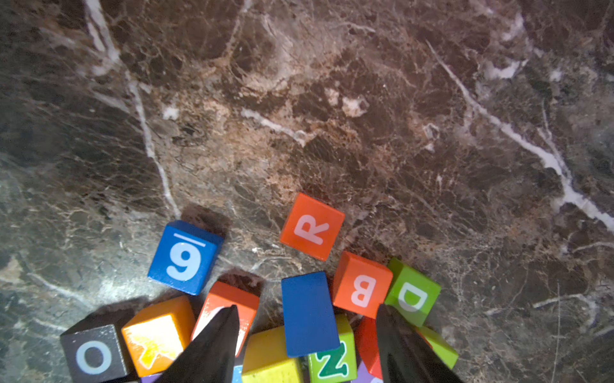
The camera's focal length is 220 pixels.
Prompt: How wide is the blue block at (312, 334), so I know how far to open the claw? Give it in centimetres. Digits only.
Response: 2.9

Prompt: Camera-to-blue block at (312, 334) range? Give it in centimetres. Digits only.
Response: 12.0

